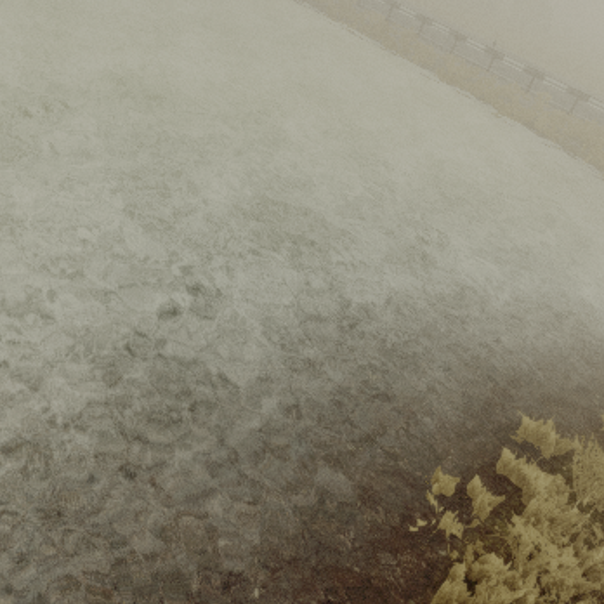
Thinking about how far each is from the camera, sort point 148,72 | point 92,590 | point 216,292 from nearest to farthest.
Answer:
point 92,590
point 216,292
point 148,72

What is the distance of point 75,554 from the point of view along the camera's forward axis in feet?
15.0

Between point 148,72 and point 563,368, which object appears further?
point 148,72

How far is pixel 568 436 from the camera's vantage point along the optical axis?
708 centimetres

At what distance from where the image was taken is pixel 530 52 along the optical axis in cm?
3019

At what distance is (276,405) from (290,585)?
5.89 ft

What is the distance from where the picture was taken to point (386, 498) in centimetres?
567

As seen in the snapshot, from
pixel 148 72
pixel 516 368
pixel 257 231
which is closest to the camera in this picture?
pixel 516 368

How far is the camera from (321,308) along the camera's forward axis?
7683 millimetres

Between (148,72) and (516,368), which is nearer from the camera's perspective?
(516,368)

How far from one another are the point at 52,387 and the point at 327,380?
288cm

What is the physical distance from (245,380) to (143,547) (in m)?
2.00

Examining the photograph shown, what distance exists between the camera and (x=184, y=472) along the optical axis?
17.4 ft

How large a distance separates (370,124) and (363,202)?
4.98m

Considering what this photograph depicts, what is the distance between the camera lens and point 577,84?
2651 centimetres

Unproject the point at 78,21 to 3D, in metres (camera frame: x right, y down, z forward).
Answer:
(-6.00, -7.59, 14.24)

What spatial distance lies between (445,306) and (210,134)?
5.96 metres

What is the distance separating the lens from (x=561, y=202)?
551 inches

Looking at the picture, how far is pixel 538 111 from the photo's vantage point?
64.7 feet

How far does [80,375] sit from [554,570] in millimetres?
4768

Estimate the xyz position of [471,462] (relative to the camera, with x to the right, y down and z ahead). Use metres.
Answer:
(1.86, 1.69, 6.31)

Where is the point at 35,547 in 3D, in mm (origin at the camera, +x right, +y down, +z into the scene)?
(-1974, 1778, 4540)

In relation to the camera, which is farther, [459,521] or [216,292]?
[216,292]
